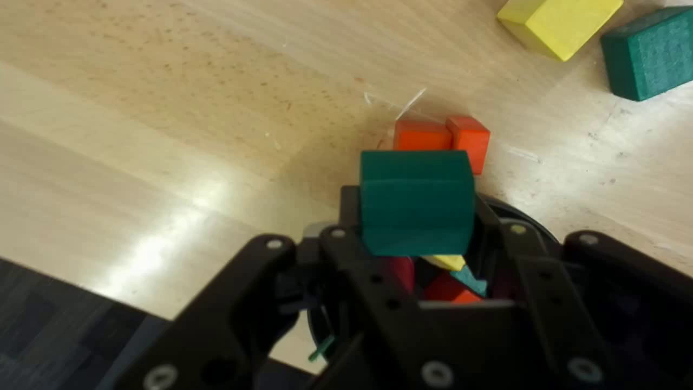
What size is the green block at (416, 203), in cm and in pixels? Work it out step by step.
Physical size ≈ 4.3 cm
Endpoints: (360, 204), (475, 203)
Apparent size = √((475 − 360)² + (204 − 203)²) = 115 px
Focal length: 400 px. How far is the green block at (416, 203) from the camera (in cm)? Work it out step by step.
Depth = focal length × physical size ÷ apparent size = 400 × 4.3 ÷ 115 = 15.0 cm
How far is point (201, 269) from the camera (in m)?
0.332
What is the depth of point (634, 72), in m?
0.228
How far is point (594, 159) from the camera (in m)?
0.278
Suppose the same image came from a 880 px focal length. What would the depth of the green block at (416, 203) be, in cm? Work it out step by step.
Depth = focal length × physical size ÷ apparent size = 880 × 4.3 ÷ 115 = 32.9 cm
